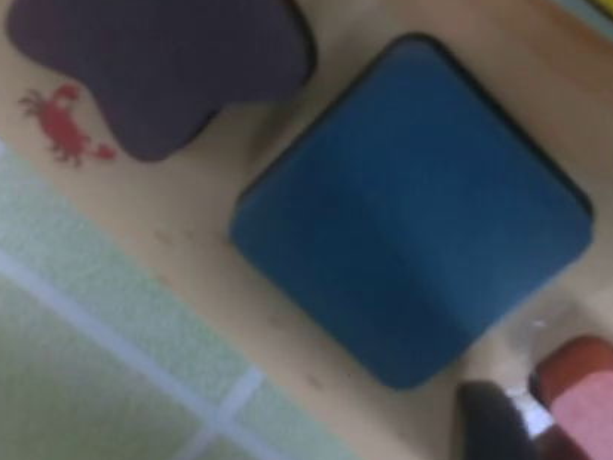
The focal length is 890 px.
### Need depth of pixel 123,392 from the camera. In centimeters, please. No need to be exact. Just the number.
13

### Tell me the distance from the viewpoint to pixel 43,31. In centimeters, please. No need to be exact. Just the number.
11

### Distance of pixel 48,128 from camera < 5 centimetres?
no

